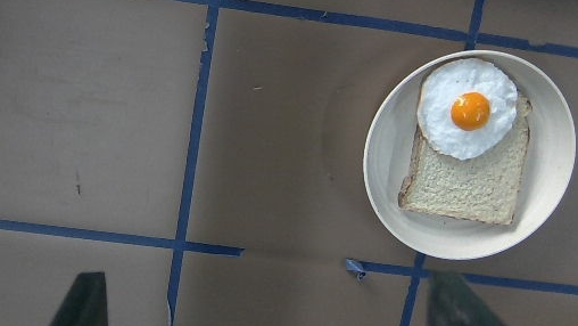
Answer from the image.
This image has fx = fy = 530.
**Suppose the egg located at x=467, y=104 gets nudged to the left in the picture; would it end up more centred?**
Yes

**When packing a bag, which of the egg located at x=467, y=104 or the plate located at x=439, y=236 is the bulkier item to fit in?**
The plate

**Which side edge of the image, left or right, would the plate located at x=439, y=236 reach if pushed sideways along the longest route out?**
Left

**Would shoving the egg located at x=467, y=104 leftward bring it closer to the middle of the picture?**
Yes

